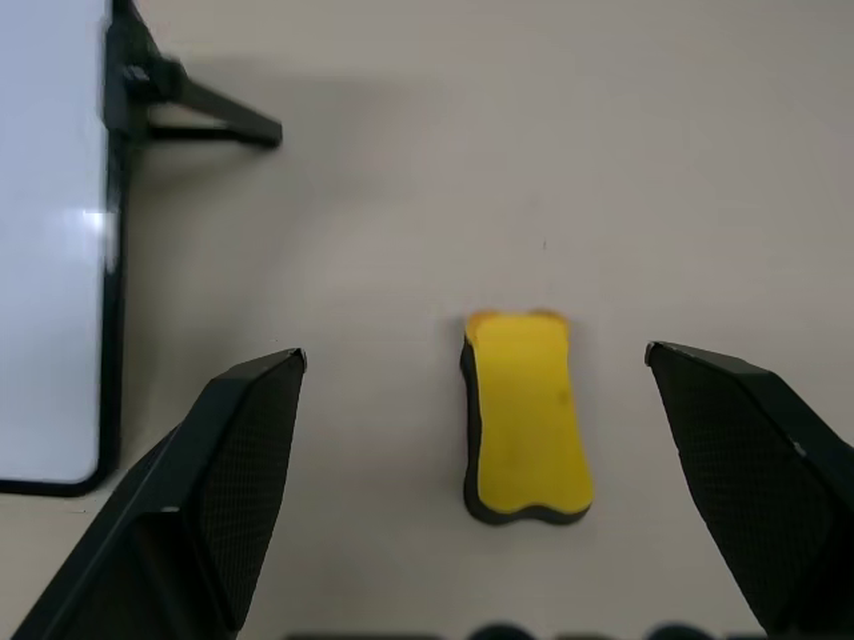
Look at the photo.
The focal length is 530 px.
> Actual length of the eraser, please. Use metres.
Approximately 0.071 m.
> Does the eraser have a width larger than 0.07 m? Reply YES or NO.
NO
